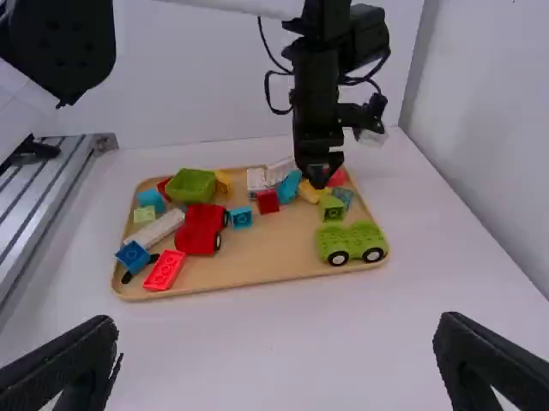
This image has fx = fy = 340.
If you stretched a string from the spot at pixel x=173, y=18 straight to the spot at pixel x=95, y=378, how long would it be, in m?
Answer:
roughly 0.640 m
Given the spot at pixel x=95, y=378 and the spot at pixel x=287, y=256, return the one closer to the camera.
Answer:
That's the spot at pixel x=95, y=378.
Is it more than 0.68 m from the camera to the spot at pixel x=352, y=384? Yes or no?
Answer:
No.
